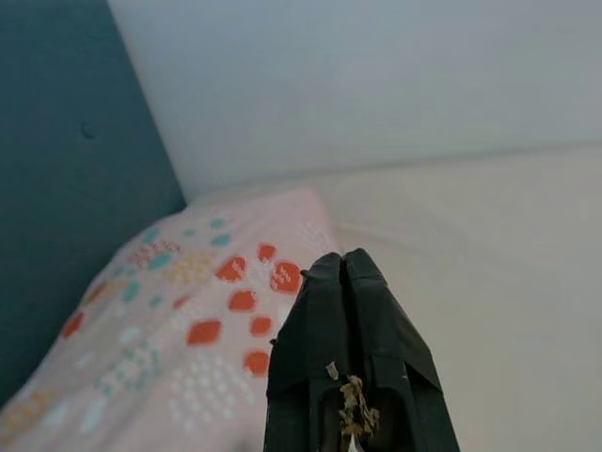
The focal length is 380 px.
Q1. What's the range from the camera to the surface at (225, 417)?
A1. 27.8 cm.

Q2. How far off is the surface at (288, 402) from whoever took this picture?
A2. 6.3 cm.

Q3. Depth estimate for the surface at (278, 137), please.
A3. 83.8 cm.

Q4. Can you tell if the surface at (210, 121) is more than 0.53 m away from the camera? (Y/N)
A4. Y.

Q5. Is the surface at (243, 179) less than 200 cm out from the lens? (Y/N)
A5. Y.

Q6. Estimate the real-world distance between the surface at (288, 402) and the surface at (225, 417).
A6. 24.8 cm.

